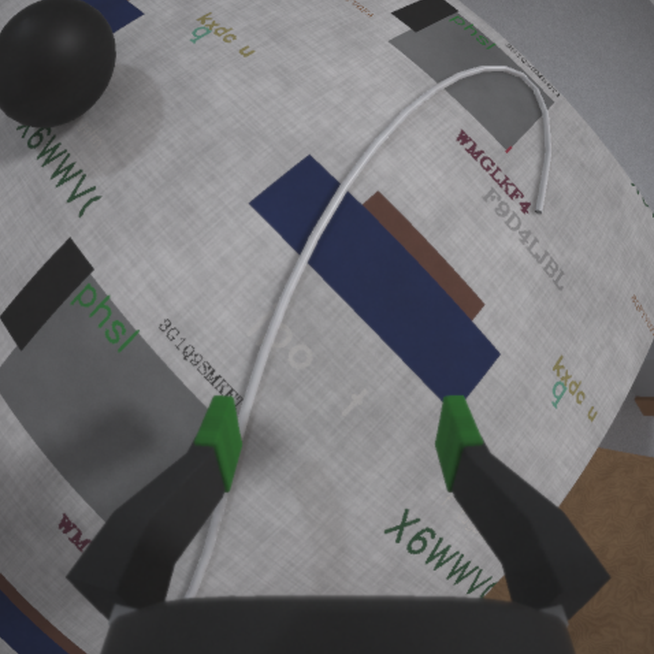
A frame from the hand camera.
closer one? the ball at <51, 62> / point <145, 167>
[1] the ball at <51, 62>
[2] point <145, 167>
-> 1
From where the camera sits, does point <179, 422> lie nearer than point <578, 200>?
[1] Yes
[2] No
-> 1
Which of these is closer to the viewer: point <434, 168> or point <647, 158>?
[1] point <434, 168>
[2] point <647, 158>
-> 1
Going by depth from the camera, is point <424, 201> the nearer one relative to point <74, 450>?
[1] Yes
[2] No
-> 2
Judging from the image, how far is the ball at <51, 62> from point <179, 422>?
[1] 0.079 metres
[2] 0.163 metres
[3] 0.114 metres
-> 2
